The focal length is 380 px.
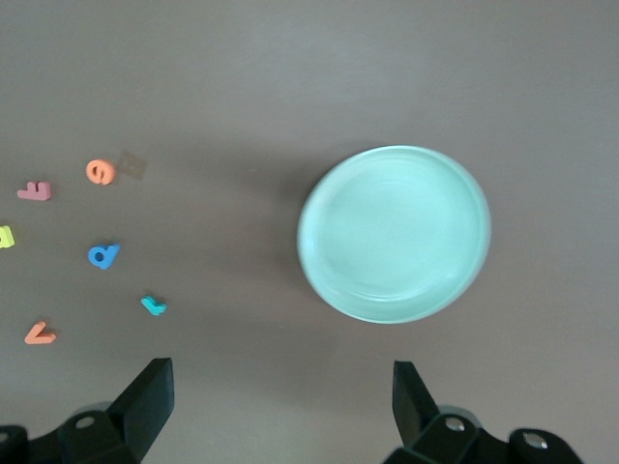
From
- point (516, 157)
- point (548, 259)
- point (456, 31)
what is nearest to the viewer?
point (456, 31)

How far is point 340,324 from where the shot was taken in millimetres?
457

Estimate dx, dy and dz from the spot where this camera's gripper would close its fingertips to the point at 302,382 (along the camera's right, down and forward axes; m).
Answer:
(-0.002, 0.133, 0.319)

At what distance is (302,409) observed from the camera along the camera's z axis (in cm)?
49.6

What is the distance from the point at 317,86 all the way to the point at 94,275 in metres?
0.335

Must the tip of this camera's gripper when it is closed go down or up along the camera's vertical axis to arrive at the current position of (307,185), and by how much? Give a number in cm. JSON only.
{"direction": "up", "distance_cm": 11.2}

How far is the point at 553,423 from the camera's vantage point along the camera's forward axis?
501mm

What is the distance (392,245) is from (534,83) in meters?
0.216

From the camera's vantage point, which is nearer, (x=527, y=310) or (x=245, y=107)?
(x=245, y=107)

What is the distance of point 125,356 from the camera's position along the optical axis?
0.473 meters

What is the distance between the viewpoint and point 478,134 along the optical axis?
1.270 ft

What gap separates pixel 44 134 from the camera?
390 millimetres

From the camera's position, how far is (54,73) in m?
0.371

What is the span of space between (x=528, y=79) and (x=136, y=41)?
1.276ft

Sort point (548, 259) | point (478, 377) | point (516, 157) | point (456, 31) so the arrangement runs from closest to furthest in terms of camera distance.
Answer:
point (456, 31) → point (516, 157) → point (548, 259) → point (478, 377)

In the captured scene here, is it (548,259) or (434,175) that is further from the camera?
(548,259)

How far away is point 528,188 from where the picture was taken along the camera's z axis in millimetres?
404

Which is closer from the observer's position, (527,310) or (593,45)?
(593,45)

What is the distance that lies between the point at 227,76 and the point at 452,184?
25.4 centimetres

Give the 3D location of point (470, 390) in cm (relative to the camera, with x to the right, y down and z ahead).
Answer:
(20.7, 20.5, 48.5)

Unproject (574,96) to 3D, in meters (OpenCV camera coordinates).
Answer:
(0.266, -0.139, 0.375)

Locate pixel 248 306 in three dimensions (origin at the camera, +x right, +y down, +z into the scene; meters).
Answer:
(-0.077, 0.088, 0.451)

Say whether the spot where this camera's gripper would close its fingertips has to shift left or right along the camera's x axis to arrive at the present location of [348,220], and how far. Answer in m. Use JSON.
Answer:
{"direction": "right", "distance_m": 0.051}

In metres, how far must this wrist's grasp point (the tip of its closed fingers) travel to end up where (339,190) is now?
0.260

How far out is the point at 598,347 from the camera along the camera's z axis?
0.465 metres

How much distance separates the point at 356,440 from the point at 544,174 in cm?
41.1

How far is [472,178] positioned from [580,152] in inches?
4.81
